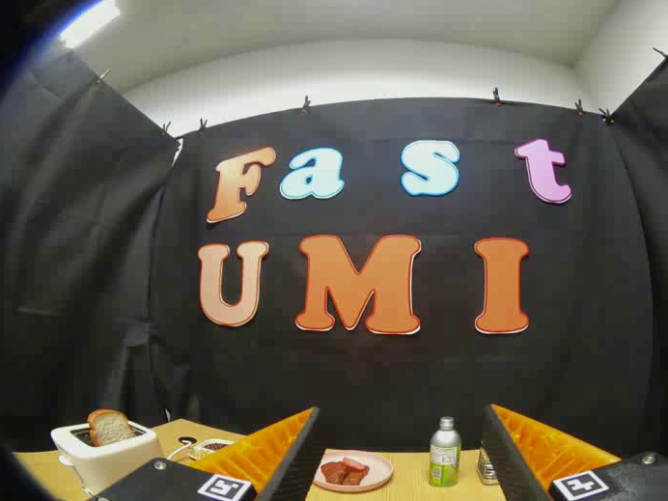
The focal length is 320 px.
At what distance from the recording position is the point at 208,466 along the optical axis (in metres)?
0.078

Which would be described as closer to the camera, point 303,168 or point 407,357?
point 407,357

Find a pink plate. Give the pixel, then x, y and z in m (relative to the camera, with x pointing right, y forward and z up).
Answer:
(378, 472), at (0.065, 0.525, -0.550)

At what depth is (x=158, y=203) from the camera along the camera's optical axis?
4.355ft

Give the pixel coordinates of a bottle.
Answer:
(444, 453)

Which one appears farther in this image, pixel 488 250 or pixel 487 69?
pixel 487 69

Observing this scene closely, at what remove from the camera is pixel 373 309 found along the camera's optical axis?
2.846 feet

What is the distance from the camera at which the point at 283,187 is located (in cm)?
112.9

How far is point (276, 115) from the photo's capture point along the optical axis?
133.1 cm

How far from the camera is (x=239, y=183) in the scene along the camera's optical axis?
1214mm

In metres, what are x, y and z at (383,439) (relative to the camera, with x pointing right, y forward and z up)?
(0.111, 0.737, -0.609)

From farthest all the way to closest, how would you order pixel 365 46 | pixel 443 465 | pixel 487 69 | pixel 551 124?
pixel 365 46
pixel 487 69
pixel 551 124
pixel 443 465

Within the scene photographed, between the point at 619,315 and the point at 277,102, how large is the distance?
68.78 inches

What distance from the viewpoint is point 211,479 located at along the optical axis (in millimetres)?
64

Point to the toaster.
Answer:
[103, 458]

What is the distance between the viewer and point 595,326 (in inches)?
25.13

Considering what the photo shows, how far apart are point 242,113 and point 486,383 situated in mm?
1715

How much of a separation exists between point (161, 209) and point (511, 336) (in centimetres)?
150.4

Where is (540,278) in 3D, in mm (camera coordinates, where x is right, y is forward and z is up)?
(579, 758, -81)

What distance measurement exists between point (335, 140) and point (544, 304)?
97.8 centimetres
